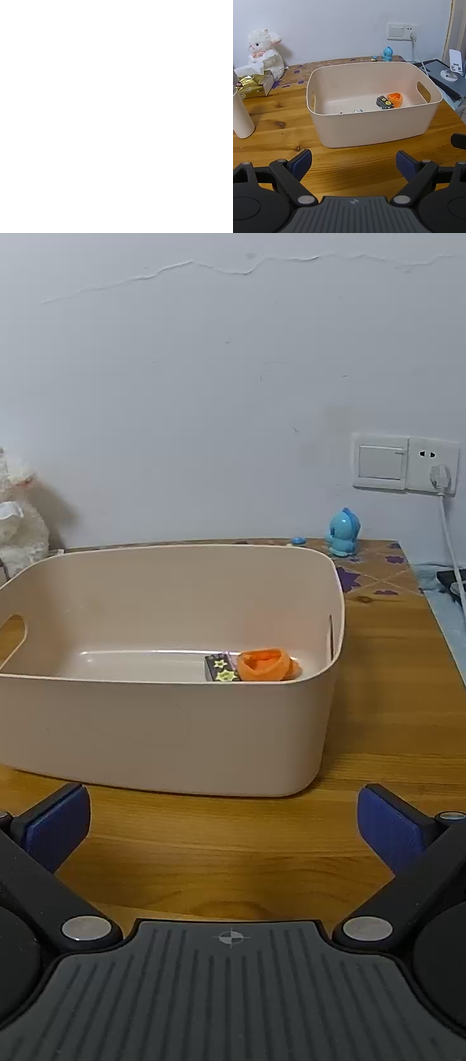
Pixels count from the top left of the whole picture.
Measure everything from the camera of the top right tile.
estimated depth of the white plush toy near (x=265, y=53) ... 54 centimeters
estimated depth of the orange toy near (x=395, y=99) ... 44 centimeters
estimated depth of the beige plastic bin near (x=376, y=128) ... 31 centimeters
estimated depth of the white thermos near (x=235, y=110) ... 34 centimeters
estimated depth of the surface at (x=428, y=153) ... 35 centimeters
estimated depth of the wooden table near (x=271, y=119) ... 45 centimeters
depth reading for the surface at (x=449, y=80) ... 67 centimeters
